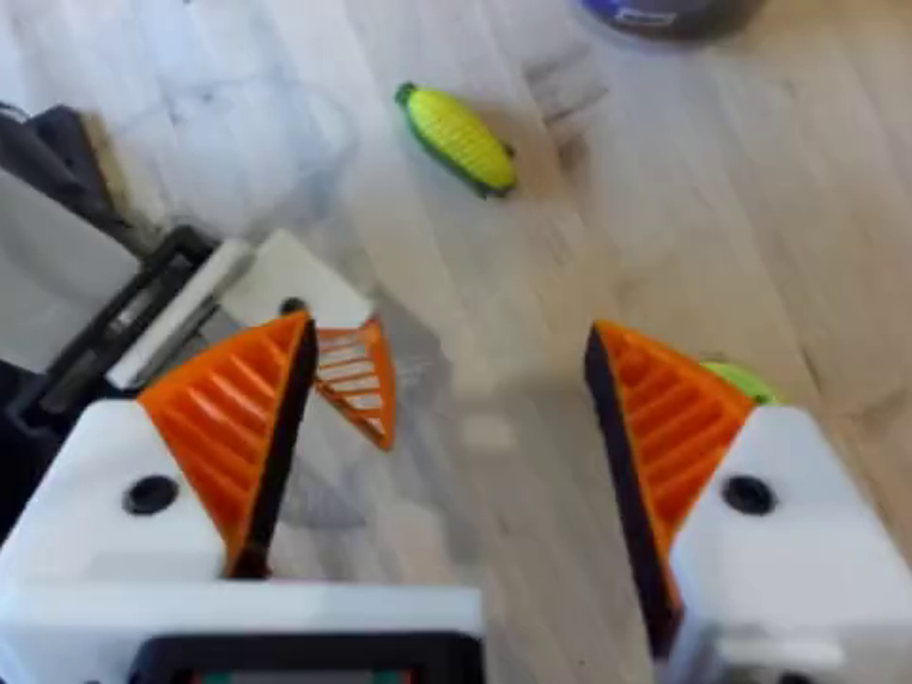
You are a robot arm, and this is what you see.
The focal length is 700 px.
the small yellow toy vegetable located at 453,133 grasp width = 1.5 inches
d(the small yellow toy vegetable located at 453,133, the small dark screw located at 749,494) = 13.7 inches
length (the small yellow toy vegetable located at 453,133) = 3.8 inches
